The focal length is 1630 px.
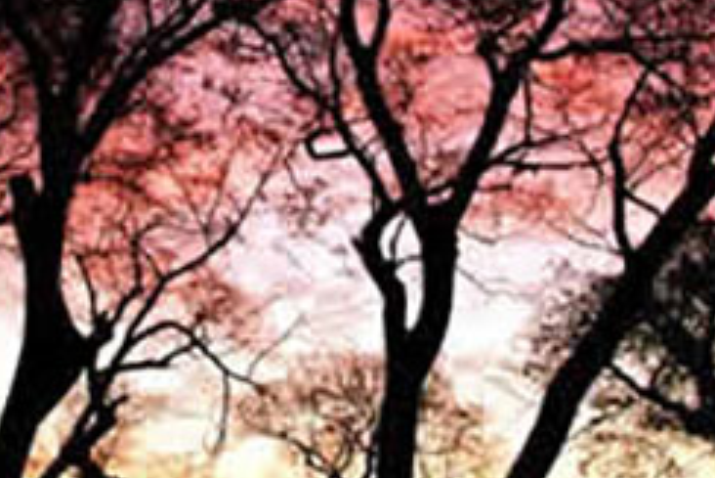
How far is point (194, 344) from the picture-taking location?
25.6 metres

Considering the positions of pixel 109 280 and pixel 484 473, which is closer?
pixel 109 280

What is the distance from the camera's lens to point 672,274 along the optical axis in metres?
29.6

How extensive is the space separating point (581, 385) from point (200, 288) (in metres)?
8.08

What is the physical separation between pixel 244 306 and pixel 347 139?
222 inches

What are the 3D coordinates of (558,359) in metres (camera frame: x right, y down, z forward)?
(4.11, 2.45, 33.72)

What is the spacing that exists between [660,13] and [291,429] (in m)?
25.2

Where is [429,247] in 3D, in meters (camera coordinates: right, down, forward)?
(0.96, 0.11, 21.88)

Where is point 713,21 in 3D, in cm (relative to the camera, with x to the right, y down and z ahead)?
(488, -297, 2227)

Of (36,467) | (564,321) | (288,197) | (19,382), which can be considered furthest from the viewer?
(36,467)

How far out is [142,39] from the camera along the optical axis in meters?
22.3

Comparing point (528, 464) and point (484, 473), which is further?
point (484, 473)

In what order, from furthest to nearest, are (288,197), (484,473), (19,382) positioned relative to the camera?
1. (484,473)
2. (288,197)
3. (19,382)

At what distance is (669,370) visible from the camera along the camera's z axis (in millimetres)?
33757

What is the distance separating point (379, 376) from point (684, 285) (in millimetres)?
18508

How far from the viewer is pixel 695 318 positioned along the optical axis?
30299mm

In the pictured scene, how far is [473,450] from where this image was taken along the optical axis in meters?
49.0

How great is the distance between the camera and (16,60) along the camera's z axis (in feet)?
77.3

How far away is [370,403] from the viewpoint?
45.2m

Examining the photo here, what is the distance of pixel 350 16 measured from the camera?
22.7m

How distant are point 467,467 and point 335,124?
27491mm

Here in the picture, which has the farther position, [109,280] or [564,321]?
[564,321]

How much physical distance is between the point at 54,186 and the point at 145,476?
15.0 metres
